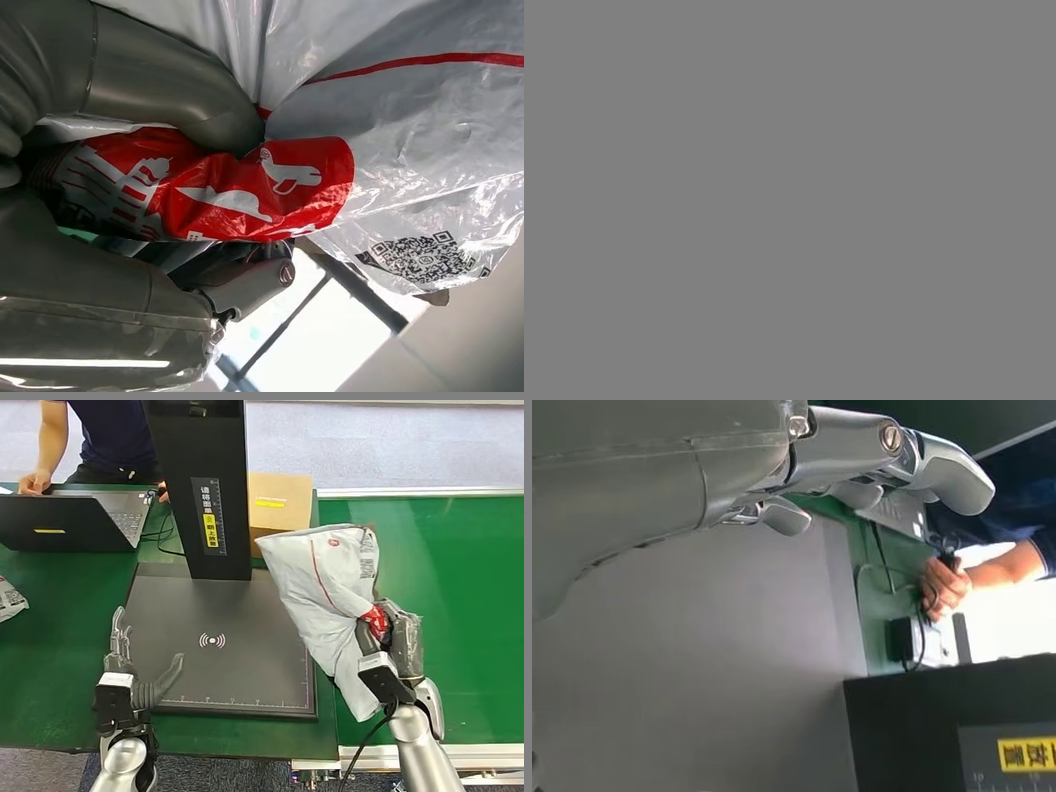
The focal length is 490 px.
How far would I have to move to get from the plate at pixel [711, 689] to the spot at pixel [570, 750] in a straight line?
They're about 0.087 meters apart.

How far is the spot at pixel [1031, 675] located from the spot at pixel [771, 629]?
Roughly 0.187 meters in a straight line.

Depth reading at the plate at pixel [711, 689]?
Roughly 0.284 meters from the viewpoint.

